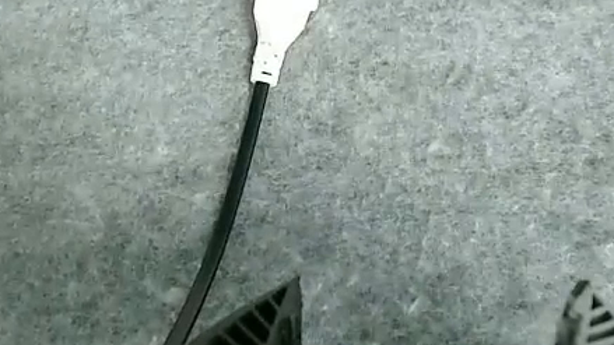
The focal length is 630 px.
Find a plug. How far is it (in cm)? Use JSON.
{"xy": [286, 3], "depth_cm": 23.0}
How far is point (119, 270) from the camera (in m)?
0.216
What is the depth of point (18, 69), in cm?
24.1
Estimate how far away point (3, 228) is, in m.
0.223
